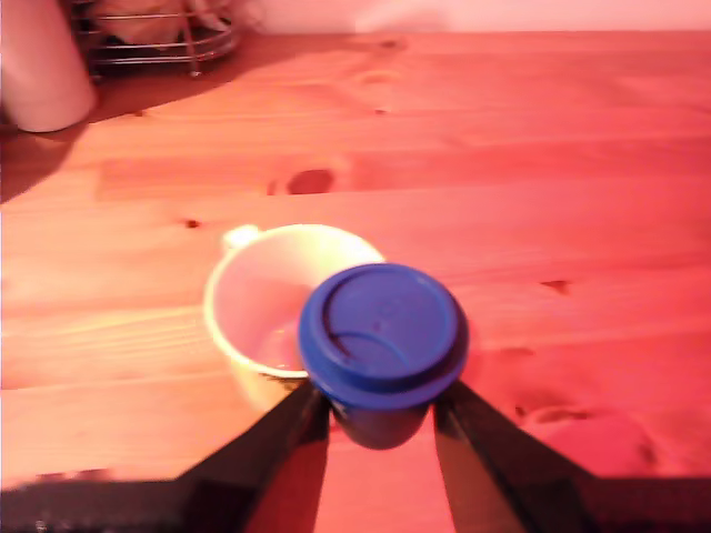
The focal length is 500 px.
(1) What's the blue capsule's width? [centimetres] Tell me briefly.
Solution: The blue capsule: about 3.1 centimeters.
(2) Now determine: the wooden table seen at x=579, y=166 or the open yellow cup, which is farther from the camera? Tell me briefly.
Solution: The wooden table is deeper.
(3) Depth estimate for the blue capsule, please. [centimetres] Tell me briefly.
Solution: About 9.5 centimeters.
